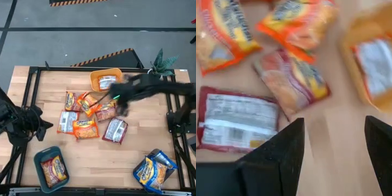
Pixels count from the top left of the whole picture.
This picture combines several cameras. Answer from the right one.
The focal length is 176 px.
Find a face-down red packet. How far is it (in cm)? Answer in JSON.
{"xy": [239, 120], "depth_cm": 31.5}
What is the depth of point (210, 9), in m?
0.293
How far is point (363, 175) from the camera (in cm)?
41.6
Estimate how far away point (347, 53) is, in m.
0.369
